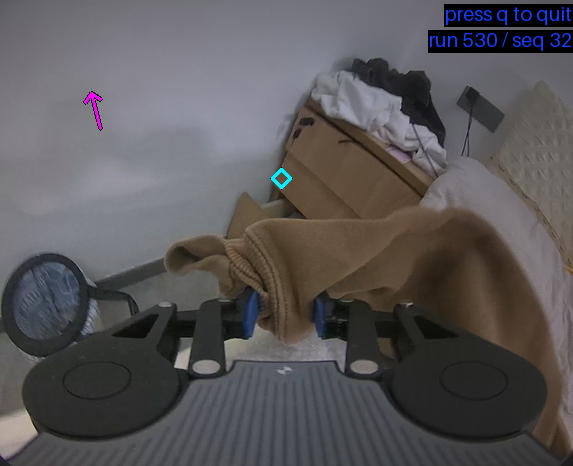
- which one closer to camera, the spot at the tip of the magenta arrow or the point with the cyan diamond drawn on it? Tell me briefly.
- That would be the spot at the tip of the magenta arrow.
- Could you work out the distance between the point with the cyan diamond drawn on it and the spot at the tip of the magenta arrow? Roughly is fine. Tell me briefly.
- Just about 64 centimetres.
